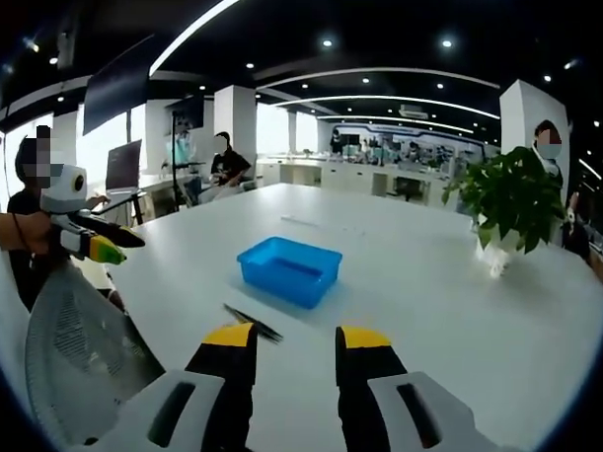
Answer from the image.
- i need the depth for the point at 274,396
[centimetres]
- Depth: 17.7 centimetres.
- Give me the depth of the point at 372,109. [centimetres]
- Somewhere near 503.1 centimetres.
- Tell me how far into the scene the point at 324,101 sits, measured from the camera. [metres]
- Approximately 5.030 metres.
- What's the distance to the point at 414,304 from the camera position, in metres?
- 0.321 metres, roughly.
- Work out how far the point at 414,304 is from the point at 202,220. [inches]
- It's about 28.4 inches.
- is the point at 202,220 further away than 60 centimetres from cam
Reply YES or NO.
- YES
